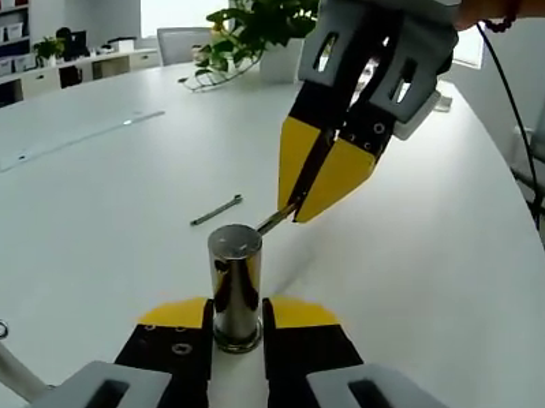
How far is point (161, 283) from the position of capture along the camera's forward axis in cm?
15.9

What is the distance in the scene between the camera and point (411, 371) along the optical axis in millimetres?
117

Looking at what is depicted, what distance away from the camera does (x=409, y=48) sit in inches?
4.69

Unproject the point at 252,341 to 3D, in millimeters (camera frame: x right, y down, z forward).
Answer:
(-8, 66, 128)

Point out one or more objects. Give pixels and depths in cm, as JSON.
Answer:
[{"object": "upright metal pin", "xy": [236, 266], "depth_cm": 10.0}]

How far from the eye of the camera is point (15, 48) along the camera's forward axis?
2.745 metres

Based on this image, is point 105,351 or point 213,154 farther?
point 213,154

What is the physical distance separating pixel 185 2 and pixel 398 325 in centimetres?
394.8

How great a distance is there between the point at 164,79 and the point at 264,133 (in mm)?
544

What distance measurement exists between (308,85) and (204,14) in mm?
3558

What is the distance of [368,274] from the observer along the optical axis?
0.178 metres

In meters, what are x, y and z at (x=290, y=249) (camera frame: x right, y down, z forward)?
(0.012, 0.031, 0.195)

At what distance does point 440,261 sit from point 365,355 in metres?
0.102

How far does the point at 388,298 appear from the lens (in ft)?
0.529

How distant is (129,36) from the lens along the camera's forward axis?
144.44 inches

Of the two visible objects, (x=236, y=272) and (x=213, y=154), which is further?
(x=213, y=154)

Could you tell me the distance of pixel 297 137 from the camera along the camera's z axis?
5.45 inches

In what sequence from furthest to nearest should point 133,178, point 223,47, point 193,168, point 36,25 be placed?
point 36,25, point 223,47, point 193,168, point 133,178
